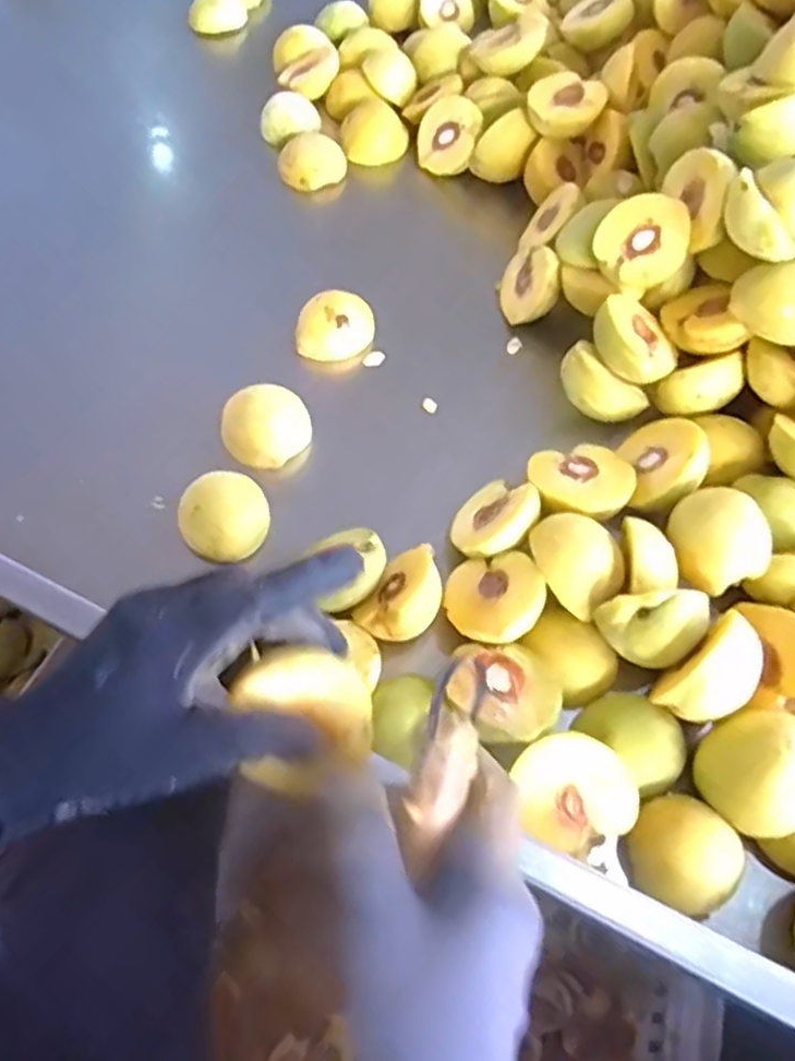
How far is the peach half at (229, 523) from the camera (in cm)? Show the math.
Opposite edges: (176, 518), (271, 519)
True size ~ 6.4 cm
Size in the image = sqrt((271 - 176)**2 + (519 - 518)**2) = 95 px
Focal length ~ 790 px
Distance from the camera = focal length * true size / size in the image = 790 * 6.4 / 95 = 53.2 cm
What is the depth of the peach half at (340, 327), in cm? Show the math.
Opposite edges: (294, 327), (376, 327)
True size ~ 6.5 cm
Size in the image = 376 - 294 = 82 px
Distance from the camera = focal length * true size / size in the image = 790 * 6.5 / 82 = 62.6 cm
